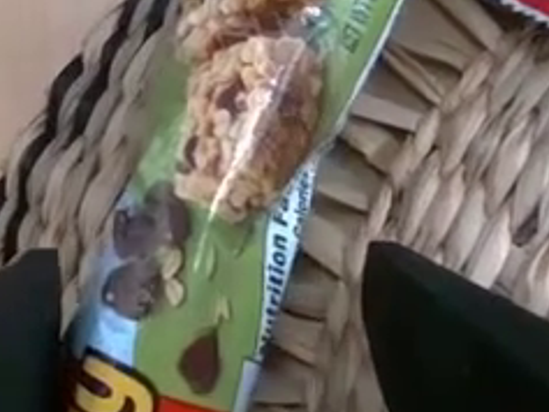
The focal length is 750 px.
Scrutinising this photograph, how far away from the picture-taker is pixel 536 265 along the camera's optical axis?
0.11m

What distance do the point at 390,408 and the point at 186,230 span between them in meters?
0.04

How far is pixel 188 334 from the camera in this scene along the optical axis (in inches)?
3.70

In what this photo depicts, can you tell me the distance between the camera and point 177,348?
9.4 centimetres

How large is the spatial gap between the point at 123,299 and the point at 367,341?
0.04 metres

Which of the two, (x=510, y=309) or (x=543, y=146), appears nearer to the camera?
(x=510, y=309)

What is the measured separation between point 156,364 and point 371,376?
0.03 m

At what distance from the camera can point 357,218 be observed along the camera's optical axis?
0.384ft

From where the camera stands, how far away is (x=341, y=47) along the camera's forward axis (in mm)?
104

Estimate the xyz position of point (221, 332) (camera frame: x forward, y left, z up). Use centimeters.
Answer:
(9.6, 0.7, -1.6)

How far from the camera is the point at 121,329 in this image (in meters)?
0.09

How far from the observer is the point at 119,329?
92 millimetres

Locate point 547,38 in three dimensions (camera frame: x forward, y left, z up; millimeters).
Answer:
(120, -40, 25)

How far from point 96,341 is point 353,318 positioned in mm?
38

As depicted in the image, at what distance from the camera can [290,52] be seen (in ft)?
0.34

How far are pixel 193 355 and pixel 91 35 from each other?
7.3 cm

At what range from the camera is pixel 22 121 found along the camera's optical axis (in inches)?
5.42

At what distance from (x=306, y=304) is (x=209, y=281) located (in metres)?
0.02

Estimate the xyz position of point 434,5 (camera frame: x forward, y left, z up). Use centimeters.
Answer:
(12.5, -2.5, 3.2)
